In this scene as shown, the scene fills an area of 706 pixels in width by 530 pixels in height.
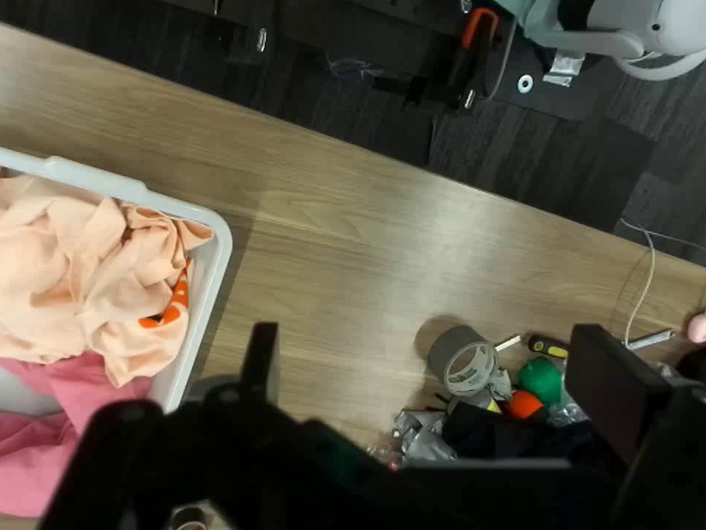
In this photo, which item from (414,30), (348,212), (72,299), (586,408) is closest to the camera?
(586,408)

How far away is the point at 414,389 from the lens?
810mm

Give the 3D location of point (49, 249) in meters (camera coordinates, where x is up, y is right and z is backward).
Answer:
(0.016, -0.300, -0.517)

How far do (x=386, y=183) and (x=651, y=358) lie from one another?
607mm

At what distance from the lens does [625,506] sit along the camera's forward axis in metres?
0.08

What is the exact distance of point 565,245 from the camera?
806mm

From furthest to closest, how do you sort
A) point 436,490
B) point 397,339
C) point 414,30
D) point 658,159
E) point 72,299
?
point 658,159 > point 397,339 > point 414,30 > point 72,299 > point 436,490

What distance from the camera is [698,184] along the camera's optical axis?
6.200ft

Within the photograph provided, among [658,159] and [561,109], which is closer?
[561,109]

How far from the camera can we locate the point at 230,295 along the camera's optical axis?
65.6 cm

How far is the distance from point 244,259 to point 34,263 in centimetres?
22.4

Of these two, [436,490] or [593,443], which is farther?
[593,443]

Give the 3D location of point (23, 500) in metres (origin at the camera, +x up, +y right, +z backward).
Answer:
(-0.241, -0.338, -0.534)

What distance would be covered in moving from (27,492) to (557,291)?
2.400 ft

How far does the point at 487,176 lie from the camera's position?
161.6 centimetres

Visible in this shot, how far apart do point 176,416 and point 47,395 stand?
0.61m

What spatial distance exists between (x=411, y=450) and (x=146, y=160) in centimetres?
54.7

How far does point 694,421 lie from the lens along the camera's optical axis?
10.9 cm

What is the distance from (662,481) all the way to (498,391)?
0.78 m

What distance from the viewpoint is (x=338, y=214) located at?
0.67 metres

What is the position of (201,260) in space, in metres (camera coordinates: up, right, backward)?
(0.004, -0.159, -0.554)

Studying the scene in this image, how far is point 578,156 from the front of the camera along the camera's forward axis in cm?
169.4

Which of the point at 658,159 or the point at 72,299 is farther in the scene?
the point at 658,159
